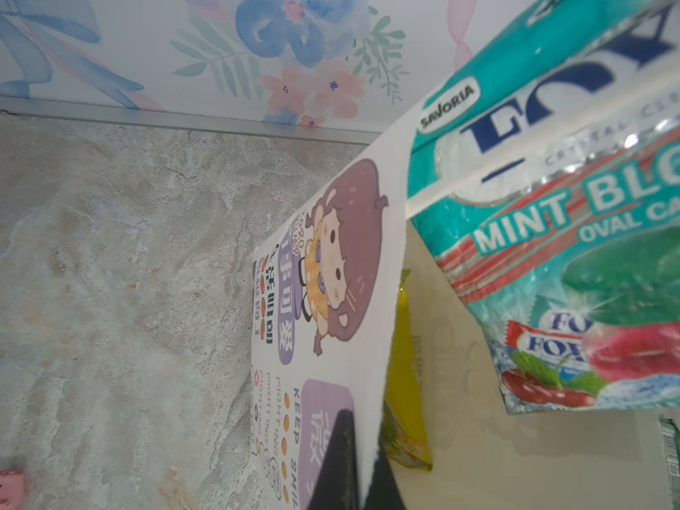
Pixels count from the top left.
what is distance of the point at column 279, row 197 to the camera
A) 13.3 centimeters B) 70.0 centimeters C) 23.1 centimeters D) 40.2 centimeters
D
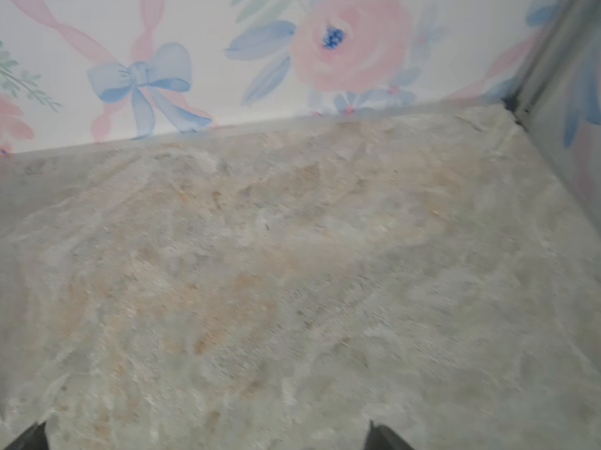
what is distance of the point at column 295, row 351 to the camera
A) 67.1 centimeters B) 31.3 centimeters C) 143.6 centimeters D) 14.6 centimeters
B
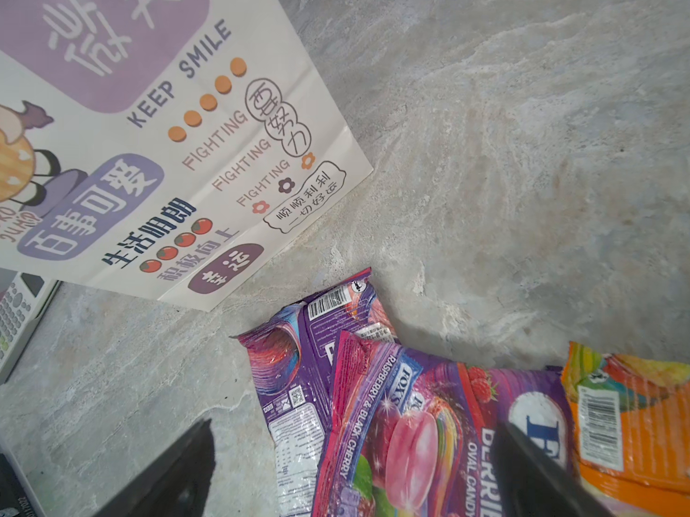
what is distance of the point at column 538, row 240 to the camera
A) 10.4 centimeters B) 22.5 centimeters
B
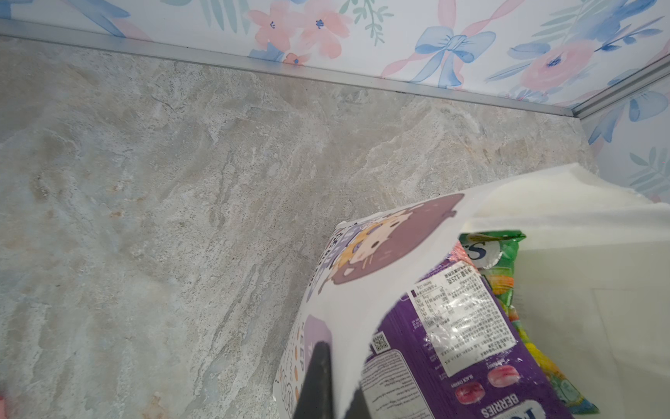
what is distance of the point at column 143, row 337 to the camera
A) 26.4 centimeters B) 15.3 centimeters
A
